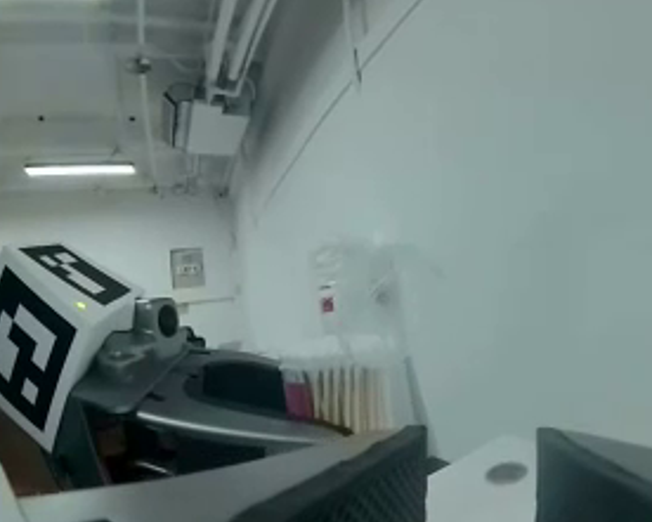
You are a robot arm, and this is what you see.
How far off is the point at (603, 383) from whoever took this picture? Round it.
I'd say 58 cm.
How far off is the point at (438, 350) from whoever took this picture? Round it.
I'd say 115 cm.
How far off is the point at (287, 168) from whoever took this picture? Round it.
I'd say 268 cm.
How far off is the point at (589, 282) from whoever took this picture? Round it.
I'd say 61 cm.
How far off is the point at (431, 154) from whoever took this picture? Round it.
I'd say 111 cm.
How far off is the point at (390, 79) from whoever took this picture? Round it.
I'd say 132 cm.
